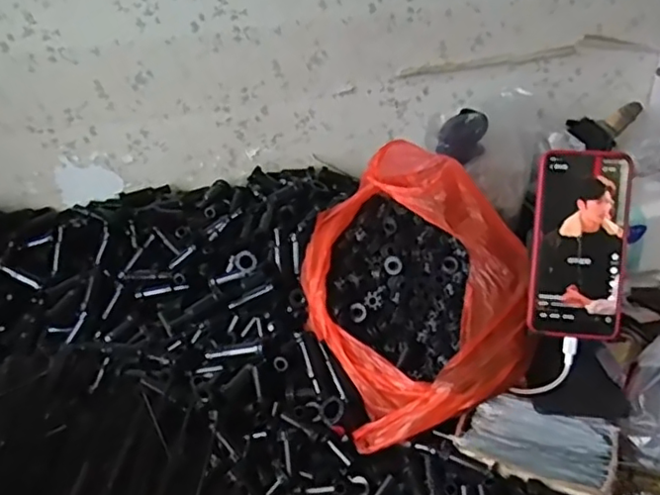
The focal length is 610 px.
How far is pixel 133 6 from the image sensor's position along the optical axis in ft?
2.370

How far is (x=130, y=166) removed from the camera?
817 millimetres

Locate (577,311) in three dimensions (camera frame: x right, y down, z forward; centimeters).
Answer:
(22.1, 5.7, 55.0)

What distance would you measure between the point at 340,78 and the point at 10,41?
40.5 cm

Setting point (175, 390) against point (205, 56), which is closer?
point (175, 390)

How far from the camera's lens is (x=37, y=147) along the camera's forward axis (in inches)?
30.57

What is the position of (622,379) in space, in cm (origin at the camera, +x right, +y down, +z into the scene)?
(26.8, 12.1, 56.4)

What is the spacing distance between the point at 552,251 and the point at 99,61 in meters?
0.568

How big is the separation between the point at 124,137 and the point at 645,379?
2.161ft

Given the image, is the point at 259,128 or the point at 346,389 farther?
the point at 259,128

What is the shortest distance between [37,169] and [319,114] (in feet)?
1.247

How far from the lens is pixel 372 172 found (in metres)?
0.646

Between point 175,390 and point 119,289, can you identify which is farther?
point 119,289

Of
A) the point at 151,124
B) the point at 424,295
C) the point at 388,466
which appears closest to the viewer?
the point at 388,466

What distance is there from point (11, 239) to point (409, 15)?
0.580 metres

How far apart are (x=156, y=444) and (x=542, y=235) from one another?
380mm

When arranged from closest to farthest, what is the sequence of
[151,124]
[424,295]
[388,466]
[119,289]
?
1. [388,466]
2. [424,295]
3. [119,289]
4. [151,124]

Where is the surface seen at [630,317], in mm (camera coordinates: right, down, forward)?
(347, 81, 712)

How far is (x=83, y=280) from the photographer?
2.395 ft

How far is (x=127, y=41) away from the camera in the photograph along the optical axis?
2.420ft

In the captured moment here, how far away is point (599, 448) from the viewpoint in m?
0.526

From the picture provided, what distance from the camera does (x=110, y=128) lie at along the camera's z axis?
0.786 metres

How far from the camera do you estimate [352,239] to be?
2.157 ft
